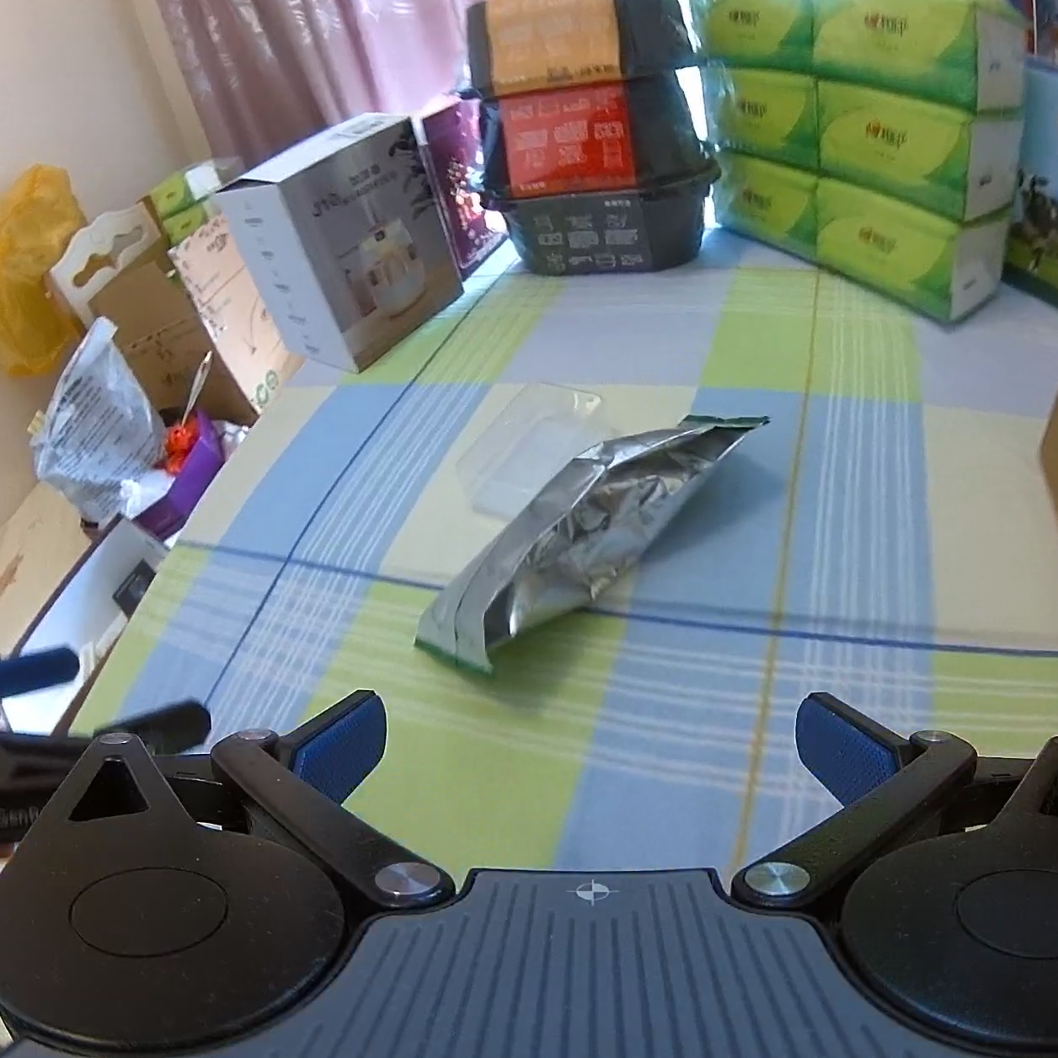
For the silver foil pouch at column 604, row 508, the stationary target, which direction must the cardboard box at column 338, row 227 be moved horizontally in the image?
right
With respect to the image's vertical axis, is the silver foil pouch at column 604, row 508 displaced down or up from the cardboard box at column 338, row 227?
down
